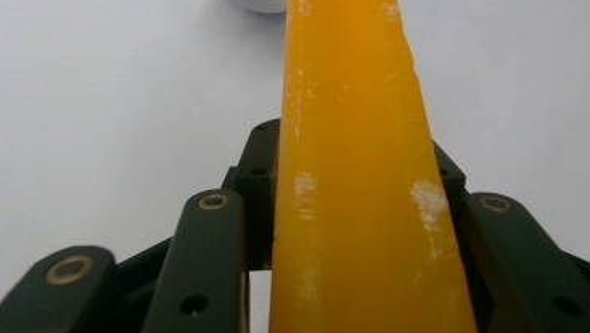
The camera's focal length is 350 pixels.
The spot at 52,29 and the orange block seen at 357,174 sit about 293 mm from each other.
From where the picture was taken, the orange block seen at 357,174 is about 76 mm away.
The depth of the spot at 52,29 is 267 mm.
Looking at the spot at 401,327 and the spot at 468,63, what sits nearer the lens is the spot at 401,327.
The estimated depth of the spot at 549,169 from the camera is 211 mm.
Measured point to point, the spot at 124,229 and the spot at 549,169 are 271 mm apart.
